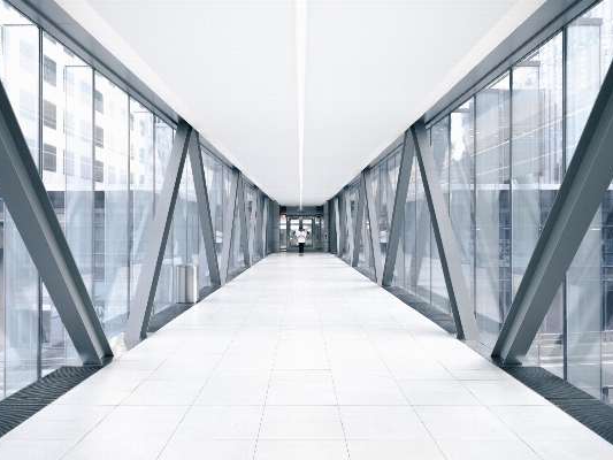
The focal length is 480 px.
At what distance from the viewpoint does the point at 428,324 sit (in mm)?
8678

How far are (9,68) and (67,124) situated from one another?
143 cm

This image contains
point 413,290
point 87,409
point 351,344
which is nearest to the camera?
point 87,409

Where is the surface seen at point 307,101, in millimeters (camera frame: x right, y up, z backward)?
(16, 1988, -7497)

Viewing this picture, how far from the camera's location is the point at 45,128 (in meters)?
6.26

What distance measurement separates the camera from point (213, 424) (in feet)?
13.4

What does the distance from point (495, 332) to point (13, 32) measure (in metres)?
10.5

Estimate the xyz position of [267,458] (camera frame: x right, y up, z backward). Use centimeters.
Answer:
(-28, -164, -346)

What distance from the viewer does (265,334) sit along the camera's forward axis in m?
7.81

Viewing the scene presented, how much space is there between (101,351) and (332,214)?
94.4 ft

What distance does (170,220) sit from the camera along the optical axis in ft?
28.6

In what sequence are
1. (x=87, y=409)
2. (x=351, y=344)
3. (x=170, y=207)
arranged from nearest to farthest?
(x=87, y=409) < (x=351, y=344) < (x=170, y=207)

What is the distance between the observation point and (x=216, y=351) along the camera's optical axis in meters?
6.67

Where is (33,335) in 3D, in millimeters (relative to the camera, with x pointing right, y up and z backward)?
(-3311, -1278, -5828)

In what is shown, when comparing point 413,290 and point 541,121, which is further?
point 413,290

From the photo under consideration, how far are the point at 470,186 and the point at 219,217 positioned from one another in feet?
40.6

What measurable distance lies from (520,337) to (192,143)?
7.50 metres

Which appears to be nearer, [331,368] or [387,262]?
[331,368]

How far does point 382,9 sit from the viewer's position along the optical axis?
442 cm

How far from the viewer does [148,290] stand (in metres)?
7.97

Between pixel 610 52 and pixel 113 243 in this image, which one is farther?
pixel 113 243

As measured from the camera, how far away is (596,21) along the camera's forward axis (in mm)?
5411

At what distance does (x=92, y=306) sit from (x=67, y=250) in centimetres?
90
